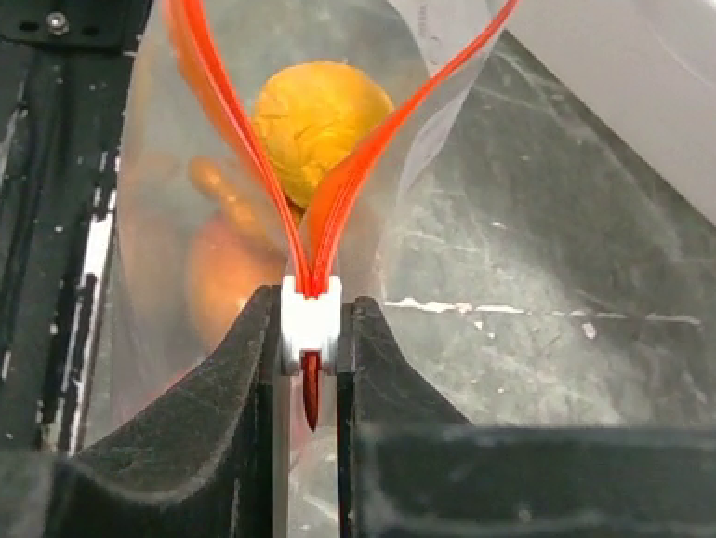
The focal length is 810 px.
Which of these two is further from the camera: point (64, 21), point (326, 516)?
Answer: Point (64, 21)
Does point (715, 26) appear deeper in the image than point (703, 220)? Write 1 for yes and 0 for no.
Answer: 0
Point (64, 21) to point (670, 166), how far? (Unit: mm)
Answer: 349 millimeters
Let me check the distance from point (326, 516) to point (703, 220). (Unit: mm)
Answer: 465 millimeters
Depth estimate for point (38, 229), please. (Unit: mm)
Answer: 418 millimeters
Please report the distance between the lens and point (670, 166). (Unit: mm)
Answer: 440 millimeters
